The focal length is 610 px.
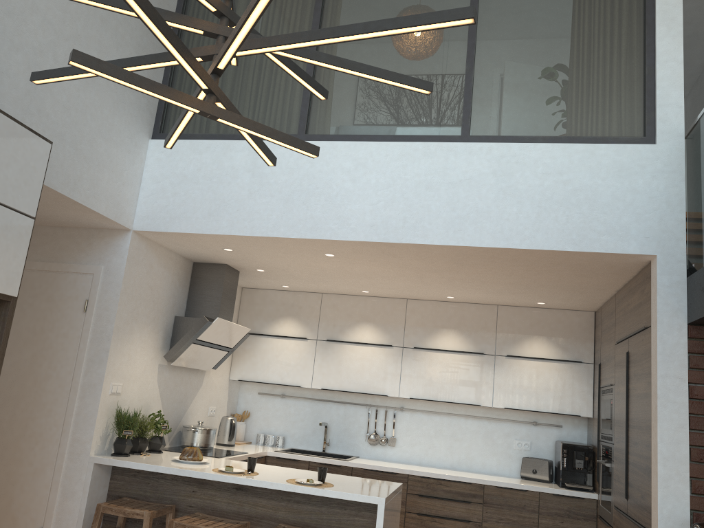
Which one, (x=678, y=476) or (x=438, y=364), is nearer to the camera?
(x=678, y=476)

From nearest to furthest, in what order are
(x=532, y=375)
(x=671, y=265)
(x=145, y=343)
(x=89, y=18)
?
(x=671, y=265), (x=89, y=18), (x=145, y=343), (x=532, y=375)

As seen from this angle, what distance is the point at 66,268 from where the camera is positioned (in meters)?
4.38

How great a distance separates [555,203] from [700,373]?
4.13ft

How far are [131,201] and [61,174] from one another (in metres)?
0.73

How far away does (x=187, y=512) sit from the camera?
4022mm

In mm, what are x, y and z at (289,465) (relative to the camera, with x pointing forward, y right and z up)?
(5536, -571, -1832)

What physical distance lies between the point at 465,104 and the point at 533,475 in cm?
337

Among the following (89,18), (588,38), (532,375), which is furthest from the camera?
(532,375)

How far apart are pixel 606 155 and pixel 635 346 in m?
1.26

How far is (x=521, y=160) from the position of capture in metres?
3.88

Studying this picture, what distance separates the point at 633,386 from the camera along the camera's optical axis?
13.0 feet

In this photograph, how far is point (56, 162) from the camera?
3.57 meters

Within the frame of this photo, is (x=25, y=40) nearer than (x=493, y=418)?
Yes

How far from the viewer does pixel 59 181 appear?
11.8 ft

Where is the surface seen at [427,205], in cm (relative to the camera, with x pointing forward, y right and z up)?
(394, 49, 38)

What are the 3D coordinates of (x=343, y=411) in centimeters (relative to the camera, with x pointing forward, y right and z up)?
(613, -9, -148)

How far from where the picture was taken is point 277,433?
6.22 m

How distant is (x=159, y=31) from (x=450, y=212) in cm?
291

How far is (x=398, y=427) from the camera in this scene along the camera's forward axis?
5.99 m

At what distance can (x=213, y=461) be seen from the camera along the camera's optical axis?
4409 millimetres

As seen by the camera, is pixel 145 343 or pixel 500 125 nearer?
pixel 500 125

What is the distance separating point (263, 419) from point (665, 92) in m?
4.64
